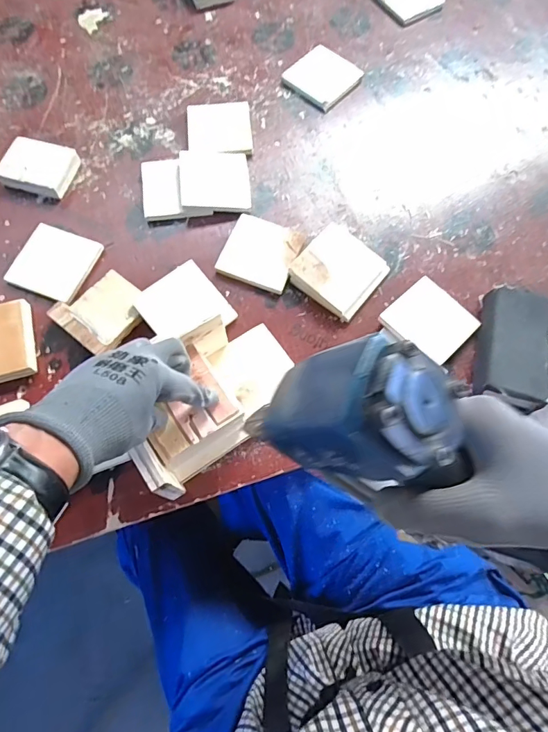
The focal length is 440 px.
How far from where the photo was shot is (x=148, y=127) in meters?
0.634

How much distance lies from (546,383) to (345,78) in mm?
519

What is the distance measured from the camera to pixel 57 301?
0.533m

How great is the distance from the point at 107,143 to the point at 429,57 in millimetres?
510

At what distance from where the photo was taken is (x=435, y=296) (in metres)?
0.539

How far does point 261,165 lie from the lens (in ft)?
2.008

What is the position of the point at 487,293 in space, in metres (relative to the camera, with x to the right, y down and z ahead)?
(0.263, -0.089, 0.538)

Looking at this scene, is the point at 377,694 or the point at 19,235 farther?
the point at 19,235

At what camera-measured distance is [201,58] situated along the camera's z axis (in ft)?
2.218

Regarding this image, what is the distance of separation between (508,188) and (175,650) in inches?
28.99

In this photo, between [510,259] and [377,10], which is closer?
[510,259]

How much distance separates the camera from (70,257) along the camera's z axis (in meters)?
0.555

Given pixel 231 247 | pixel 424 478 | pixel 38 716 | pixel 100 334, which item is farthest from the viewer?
pixel 38 716

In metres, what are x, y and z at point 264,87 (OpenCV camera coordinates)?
(-0.014, -0.417, 0.659)

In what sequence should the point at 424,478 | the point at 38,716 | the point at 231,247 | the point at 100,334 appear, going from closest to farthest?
the point at 424,478 < the point at 100,334 < the point at 231,247 < the point at 38,716

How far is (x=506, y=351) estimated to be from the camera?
0.496 metres

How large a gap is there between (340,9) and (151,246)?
20.51 inches

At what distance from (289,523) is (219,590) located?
16.9cm

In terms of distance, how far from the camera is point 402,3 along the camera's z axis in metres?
0.708

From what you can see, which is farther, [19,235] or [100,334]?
[19,235]

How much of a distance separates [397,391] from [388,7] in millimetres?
788

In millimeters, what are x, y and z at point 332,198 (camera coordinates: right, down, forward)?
(80, -230, 601)

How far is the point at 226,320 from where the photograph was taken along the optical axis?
0.523 metres
